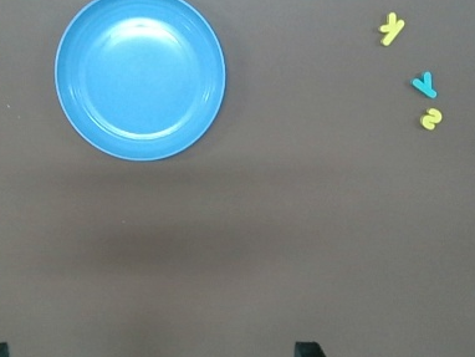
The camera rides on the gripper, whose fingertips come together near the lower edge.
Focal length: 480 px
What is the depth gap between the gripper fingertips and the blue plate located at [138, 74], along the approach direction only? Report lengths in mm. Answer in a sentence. The forward distance from the fingertips along the gripper's axis to the blue plate located at [138, 74] is 422mm.
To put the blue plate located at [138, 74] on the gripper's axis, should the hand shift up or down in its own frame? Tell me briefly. Move up.
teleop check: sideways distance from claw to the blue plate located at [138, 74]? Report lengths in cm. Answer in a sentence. With respect to the gripper tips, the lateral displacement of the blue plate located at [138, 74] is 4.5cm left.
